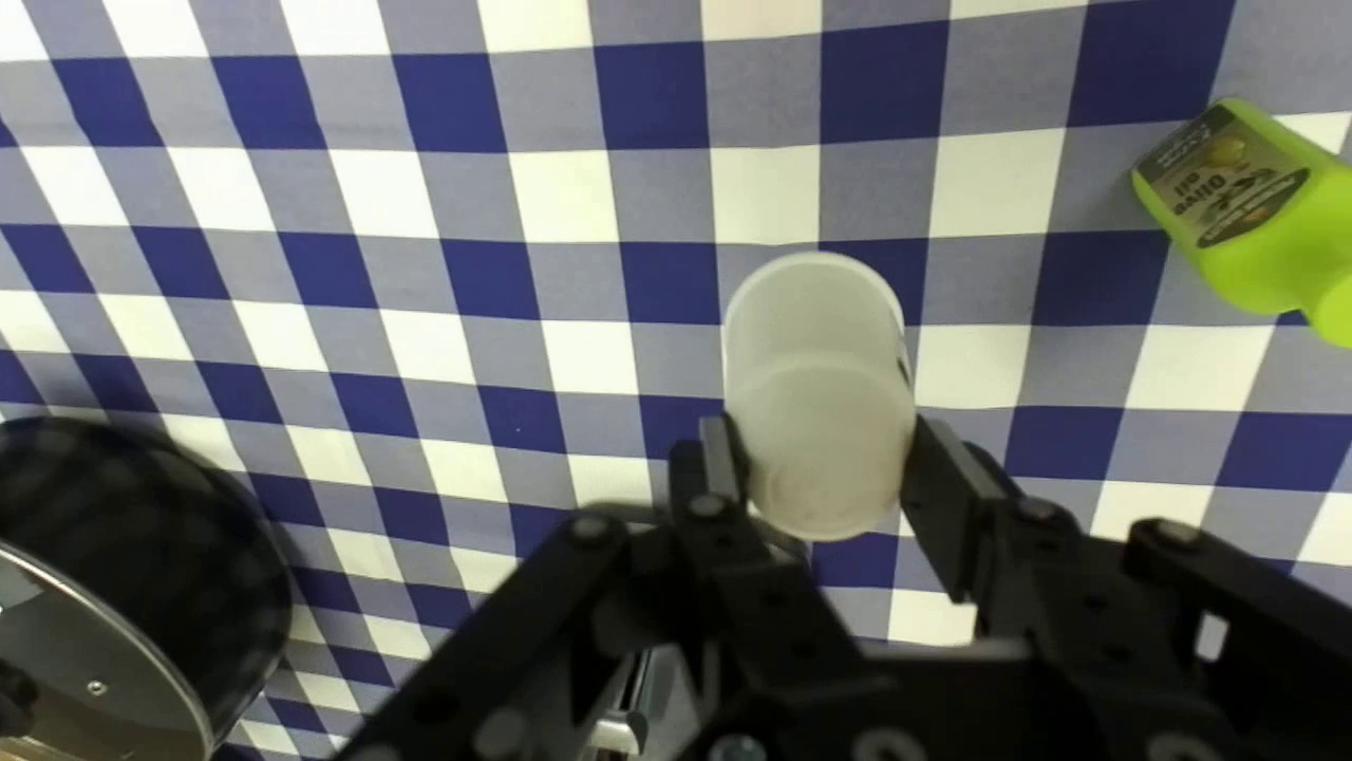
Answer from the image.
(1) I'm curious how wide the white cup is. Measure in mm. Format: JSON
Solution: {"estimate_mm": 38}
